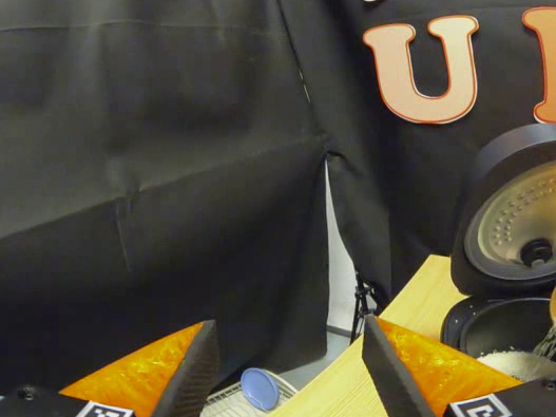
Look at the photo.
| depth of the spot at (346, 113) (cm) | 101.1 |
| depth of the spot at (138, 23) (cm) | 54.7 |
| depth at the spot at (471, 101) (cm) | 69.8 |
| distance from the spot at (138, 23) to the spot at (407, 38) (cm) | 67.8 |
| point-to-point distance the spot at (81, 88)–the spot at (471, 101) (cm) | 85.4 |
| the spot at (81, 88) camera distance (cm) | 47.5 |
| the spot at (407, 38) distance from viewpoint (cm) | 75.1 |
